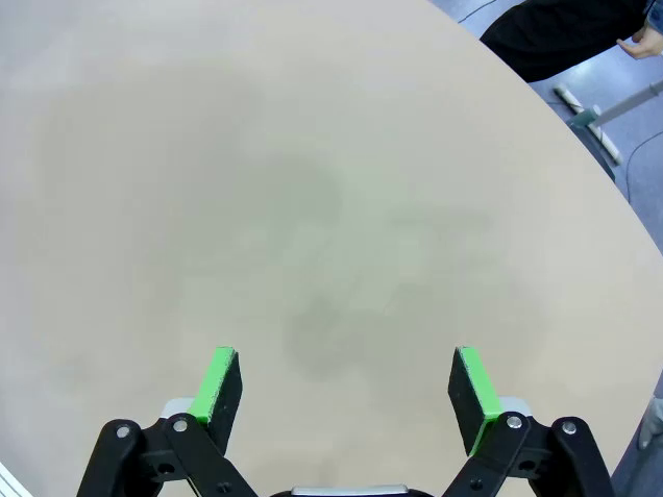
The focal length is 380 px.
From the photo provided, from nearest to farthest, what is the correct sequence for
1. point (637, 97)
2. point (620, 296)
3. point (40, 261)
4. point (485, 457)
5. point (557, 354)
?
1. point (485, 457)
2. point (40, 261)
3. point (557, 354)
4. point (620, 296)
5. point (637, 97)

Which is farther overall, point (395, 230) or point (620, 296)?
point (620, 296)

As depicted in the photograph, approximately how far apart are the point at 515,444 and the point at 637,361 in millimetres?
384

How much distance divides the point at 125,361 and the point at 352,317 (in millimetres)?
167

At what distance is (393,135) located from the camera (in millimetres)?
290

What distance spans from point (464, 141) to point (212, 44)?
0.229 meters

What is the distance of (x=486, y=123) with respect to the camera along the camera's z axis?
0.309 m

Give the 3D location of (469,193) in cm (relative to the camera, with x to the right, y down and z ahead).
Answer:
(11.3, -4.6, 29.5)

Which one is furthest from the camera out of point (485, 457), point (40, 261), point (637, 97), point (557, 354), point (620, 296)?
point (637, 97)

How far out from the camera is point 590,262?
12.28 inches

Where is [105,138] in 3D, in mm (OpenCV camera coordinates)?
(-176, -87, 250)

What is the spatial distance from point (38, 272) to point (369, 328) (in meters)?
0.258

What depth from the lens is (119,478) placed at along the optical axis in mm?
69

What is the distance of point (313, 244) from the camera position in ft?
0.874

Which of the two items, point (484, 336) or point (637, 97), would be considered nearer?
point (484, 336)

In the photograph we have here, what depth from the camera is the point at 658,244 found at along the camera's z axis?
1.477m

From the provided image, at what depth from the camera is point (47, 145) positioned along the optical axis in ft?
0.788

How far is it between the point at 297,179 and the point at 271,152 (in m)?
0.028

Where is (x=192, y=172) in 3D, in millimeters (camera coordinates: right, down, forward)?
(-101, -55, 259)

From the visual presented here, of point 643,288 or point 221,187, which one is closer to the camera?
point 221,187

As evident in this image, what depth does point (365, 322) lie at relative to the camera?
0.870ft

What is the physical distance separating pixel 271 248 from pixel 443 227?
0.132m

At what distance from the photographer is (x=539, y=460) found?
83 mm
